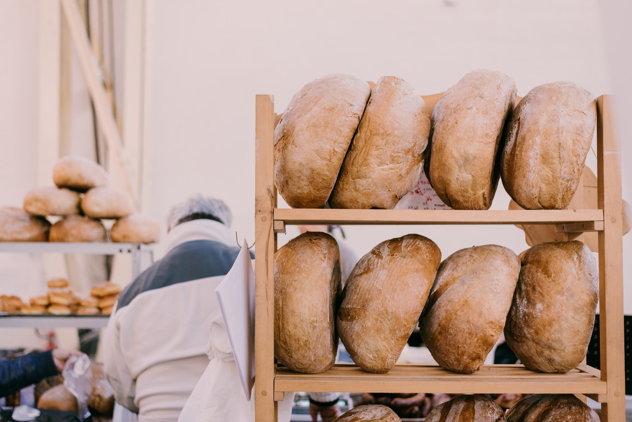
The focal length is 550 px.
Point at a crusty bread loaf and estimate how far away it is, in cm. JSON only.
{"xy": [469, 139], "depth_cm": 118.7}
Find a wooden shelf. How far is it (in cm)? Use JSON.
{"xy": [443, 382], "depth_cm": 117.7}
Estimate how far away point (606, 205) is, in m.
1.219
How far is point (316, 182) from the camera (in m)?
1.190
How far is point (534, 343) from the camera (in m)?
1.244
